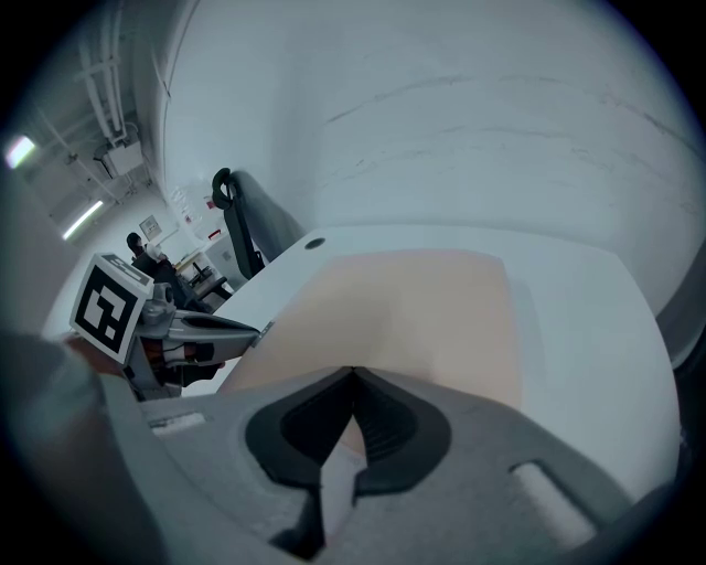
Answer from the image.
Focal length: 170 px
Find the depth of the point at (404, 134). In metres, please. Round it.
0.29 m
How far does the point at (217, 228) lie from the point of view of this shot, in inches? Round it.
41 in
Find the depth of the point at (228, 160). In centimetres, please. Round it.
62 cm
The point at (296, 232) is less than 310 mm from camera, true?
no
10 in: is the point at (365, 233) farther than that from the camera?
yes
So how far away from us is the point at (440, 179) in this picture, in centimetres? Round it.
31 cm
